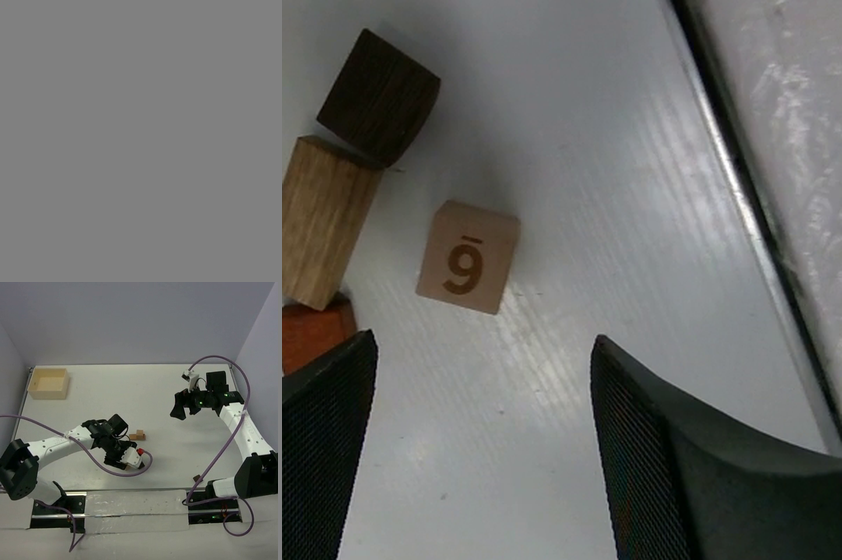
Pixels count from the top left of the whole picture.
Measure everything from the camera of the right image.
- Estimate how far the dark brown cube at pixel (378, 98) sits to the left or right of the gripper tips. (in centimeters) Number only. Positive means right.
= -3.6
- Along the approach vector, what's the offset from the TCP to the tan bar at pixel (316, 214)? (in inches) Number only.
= 2.5
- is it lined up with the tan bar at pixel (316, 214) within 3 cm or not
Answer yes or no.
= No.
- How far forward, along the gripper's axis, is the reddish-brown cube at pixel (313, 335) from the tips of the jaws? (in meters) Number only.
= 0.037
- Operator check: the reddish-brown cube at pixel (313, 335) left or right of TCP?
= left
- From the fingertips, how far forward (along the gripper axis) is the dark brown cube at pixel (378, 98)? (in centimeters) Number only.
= 8.0
